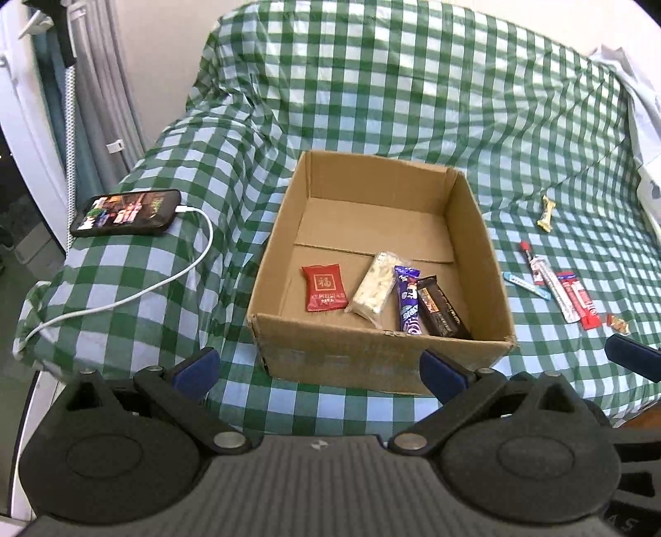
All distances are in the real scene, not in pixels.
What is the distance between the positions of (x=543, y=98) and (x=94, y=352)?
0.94 m

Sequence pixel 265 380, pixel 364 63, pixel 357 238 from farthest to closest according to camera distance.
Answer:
pixel 364 63 → pixel 357 238 → pixel 265 380

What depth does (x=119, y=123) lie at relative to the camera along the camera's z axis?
0.69 meters

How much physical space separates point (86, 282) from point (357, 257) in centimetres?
37.8

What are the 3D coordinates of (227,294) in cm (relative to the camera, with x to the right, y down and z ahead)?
(-14.0, 2.7, 44.6)

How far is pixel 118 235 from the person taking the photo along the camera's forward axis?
313 millimetres

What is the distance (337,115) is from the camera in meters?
0.63

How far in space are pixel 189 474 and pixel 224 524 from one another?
1.4 centimetres

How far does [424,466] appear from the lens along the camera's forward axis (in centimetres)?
5.0

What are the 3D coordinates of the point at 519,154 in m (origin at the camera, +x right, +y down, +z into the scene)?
(0.481, -0.296, 0.590)

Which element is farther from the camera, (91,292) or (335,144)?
(335,144)

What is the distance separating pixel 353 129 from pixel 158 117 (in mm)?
673

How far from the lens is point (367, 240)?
0.50 meters

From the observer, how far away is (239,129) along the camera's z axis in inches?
21.65

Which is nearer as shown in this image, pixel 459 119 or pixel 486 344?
pixel 486 344

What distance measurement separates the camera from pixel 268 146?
2.042 ft

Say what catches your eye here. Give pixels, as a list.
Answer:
- white cable [157, 285]

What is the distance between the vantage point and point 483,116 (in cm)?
55.8
